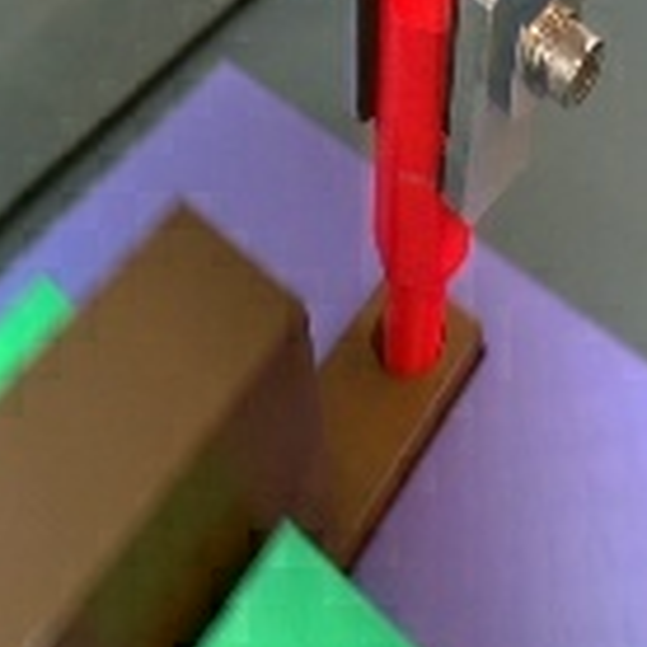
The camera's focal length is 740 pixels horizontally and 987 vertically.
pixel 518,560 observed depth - 17.7 cm
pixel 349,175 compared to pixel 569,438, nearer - Pixel 569,438
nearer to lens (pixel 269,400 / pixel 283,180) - Pixel 269,400
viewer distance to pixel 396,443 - 18.4 cm
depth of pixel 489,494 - 18.5 cm
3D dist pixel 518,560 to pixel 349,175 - 10.9 cm
